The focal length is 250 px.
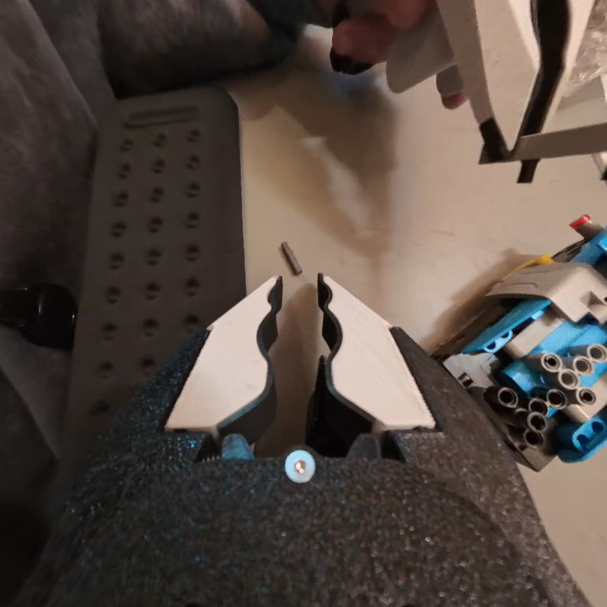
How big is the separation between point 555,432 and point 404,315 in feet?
0.270

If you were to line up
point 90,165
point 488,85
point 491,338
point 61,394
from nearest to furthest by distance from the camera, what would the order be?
point 488,85
point 491,338
point 61,394
point 90,165

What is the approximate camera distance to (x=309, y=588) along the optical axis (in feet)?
0.123

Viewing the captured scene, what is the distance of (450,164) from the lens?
0.180 metres

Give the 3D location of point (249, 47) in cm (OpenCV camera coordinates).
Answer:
(-3.9, -18.2, 18.2)

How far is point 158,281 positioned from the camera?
0.149 meters

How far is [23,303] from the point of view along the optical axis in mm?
121

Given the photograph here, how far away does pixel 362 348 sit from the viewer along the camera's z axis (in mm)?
86

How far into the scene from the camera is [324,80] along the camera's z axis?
20.3cm

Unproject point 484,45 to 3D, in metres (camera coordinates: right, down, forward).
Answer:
(0.060, -0.085, 0.084)

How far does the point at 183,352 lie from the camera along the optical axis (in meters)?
0.084

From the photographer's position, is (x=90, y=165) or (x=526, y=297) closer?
(x=526, y=297)

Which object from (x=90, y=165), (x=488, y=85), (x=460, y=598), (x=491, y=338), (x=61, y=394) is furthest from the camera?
(x=90, y=165)

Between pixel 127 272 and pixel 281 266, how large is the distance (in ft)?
0.301

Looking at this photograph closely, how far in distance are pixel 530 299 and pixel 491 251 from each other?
0.198ft

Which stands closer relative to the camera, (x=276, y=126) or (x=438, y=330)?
(x=438, y=330)

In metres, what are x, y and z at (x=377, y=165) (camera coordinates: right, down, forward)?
(0.053, -0.099, 0.183)

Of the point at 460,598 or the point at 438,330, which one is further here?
the point at 438,330

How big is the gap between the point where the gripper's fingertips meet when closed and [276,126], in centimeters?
12.9

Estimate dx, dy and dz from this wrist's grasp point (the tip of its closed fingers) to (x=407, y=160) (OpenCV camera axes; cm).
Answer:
(7.5, -8.8, 3.0)

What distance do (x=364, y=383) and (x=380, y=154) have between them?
0.578 ft

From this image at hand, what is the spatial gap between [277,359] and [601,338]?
152 millimetres

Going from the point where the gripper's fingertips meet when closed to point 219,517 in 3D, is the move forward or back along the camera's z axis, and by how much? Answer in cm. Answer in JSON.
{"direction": "back", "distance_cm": 10.8}

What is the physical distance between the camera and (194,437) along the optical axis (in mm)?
60

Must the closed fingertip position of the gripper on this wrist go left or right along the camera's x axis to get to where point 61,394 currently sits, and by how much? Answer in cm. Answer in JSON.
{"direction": "left", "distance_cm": 13.2}

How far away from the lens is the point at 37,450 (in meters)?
0.134

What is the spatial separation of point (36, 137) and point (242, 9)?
0.149m
